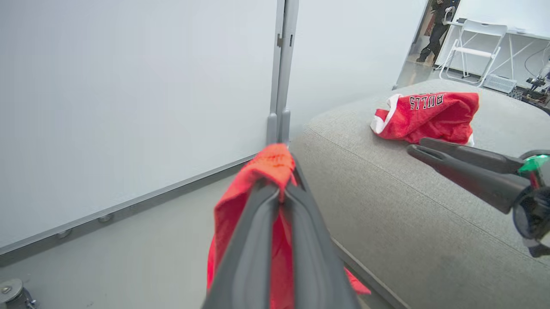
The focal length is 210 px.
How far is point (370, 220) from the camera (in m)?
0.39
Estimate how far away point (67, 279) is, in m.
0.43
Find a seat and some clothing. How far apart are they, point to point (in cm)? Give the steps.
Seat: pixel (495, 30), depth ≈ 231.1 cm
Clothing: pixel (430, 115), depth ≈ 35.5 cm
Difference across the image ≈ 270.6 cm
Depth difference = 231.1 - 35.5 = 195.6 cm
Straight-line distance = √(difference across the image² + depth difference²) = √(270.6² + 195.6²) = 333.9 cm
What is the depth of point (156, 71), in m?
0.45
